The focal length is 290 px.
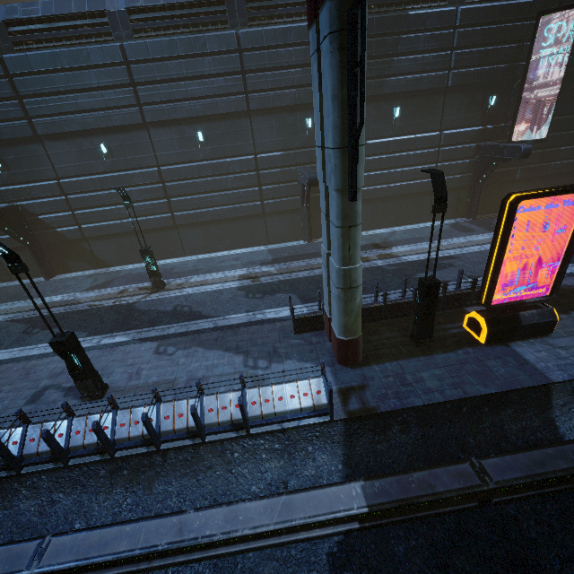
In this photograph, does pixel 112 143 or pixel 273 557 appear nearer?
pixel 273 557

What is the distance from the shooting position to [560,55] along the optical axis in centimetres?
1714

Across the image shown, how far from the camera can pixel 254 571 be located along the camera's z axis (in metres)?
6.13

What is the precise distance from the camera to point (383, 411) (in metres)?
7.94

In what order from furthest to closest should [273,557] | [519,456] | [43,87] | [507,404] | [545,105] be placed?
1. [545,105]
2. [43,87]
3. [507,404]
4. [519,456]
5. [273,557]

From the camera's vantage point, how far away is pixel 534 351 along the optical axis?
9.25 meters

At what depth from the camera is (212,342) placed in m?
11.5

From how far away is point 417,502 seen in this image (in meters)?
6.32

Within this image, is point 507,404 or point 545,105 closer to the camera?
point 507,404

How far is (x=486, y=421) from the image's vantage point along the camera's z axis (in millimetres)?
8000

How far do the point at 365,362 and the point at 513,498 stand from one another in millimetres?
4596

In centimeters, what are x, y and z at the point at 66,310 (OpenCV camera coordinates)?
(-1165, 126, 1518)

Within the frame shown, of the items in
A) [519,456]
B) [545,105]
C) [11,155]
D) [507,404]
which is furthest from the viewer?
[545,105]

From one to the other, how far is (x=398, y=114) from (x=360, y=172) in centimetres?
1460

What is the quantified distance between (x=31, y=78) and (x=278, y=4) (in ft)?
44.1

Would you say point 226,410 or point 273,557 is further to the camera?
point 226,410

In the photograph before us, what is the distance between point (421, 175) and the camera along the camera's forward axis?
19500mm

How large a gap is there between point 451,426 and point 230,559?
6421mm

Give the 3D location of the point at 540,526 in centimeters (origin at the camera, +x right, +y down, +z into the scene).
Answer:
(555, 523, 629)

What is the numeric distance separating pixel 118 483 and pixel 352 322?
7.67 meters

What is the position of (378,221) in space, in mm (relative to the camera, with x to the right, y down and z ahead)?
(6631, -4802, 20906)

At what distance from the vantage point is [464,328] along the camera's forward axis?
34.7ft

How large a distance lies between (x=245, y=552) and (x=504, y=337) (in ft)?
31.8
